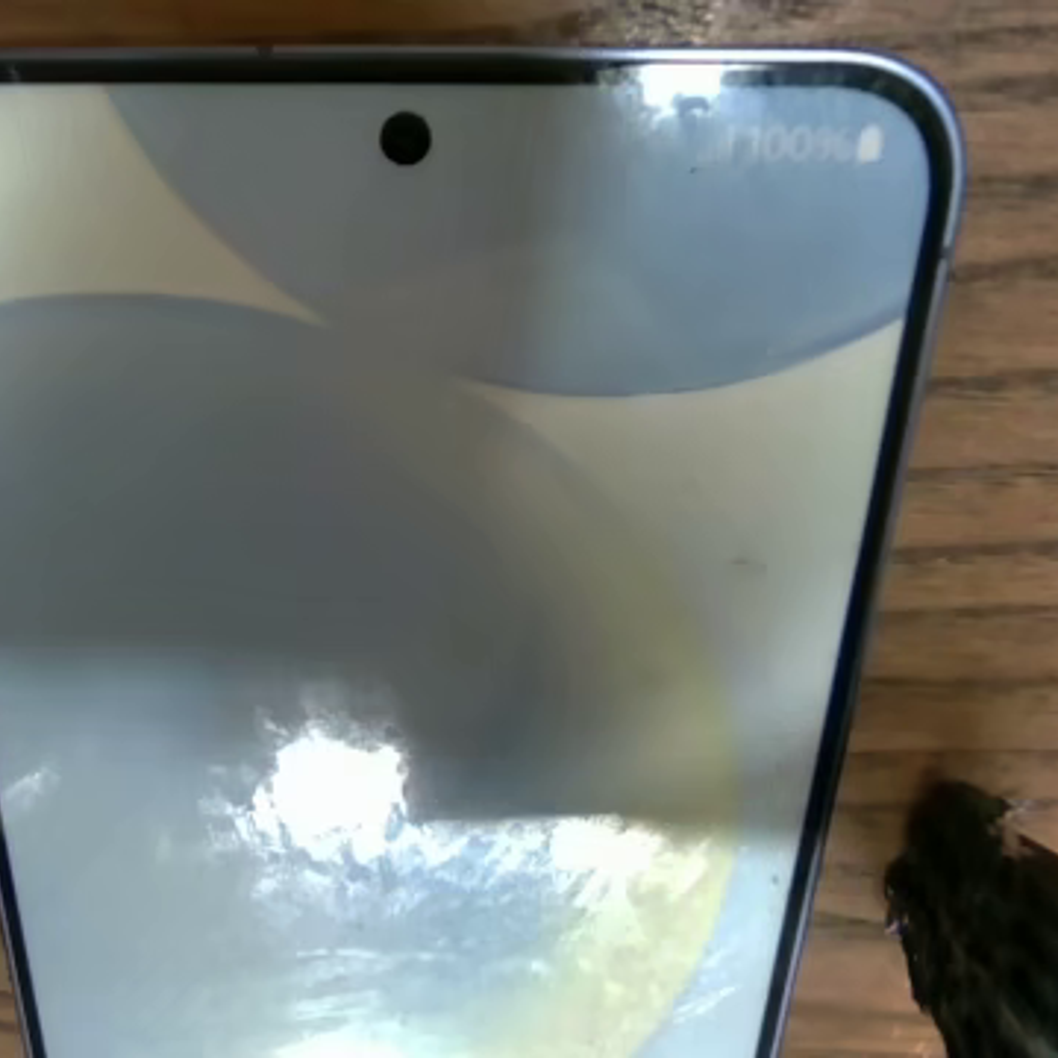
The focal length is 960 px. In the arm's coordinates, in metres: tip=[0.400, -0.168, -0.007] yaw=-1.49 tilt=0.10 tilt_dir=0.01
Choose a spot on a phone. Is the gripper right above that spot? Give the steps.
Phone: pixel (412, 342)
Spot straight below the gripper: (384, 867)
Gap right in the picture ≈ 0.002 m
Gap up in the picture ≈ 0.053 m
Picture right, in the arm's axes = (cos(yaw), sin(yaw)) = (cos(-1.49), sin(-1.49)) = (0.081, -0.997)
Picture up, in the arm's axes = (-sin(yaw), cos(yaw)) = (0.997, 0.081)
Move = gap right * picture right + gap up * picture up = 0.002 * (0.081, -0.997) + 0.053 * (0.997, 0.081) = (0.053, 0.002) m
Goal = tip + move = (0.400, -0.168) + (0.053, 0.002) = (0.453, -0.166) m
Length of the move = sqrt(0.053^2 + 0.002^2) = 0.053 m
Lined up (within 0.02 m)? 0.053 >= 0.02, so no
